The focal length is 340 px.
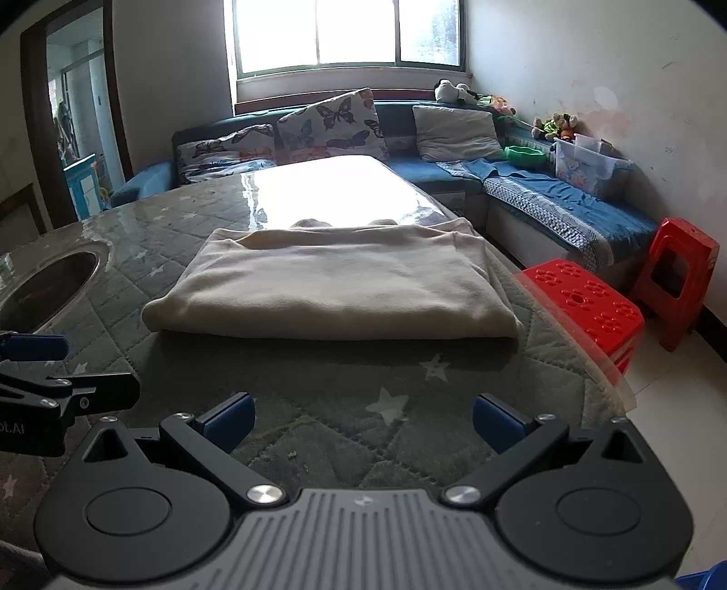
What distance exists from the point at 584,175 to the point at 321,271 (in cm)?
182.1

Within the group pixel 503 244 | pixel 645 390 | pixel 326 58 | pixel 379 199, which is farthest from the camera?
pixel 326 58

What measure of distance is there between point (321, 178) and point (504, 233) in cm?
132.0

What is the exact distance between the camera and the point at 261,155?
5.754 ft

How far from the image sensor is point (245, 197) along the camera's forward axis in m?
0.48

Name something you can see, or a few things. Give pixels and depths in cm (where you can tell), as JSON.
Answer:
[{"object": "blue sofa", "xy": [545, 199], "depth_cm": 132.7}, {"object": "quilted grey tabletop", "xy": [409, 376], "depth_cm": 21.2}, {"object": "cream garment", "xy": [336, 281], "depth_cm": 26.1}, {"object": "window", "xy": [346, 32]}]

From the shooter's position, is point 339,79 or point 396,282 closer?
point 396,282

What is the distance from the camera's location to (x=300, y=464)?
164 millimetres

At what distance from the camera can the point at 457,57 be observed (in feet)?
7.85

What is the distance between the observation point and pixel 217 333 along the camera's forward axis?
23.1 cm

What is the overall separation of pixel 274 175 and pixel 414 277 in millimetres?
443

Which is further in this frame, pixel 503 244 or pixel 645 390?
pixel 503 244

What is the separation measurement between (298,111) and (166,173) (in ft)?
2.78

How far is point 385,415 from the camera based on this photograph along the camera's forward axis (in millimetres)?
189

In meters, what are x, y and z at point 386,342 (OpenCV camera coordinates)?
(0.017, 0.018, 0.236)

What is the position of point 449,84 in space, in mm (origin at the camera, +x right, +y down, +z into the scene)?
(605, -1636, 1911)

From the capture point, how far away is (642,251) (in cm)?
109.0

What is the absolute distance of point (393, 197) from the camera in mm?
442
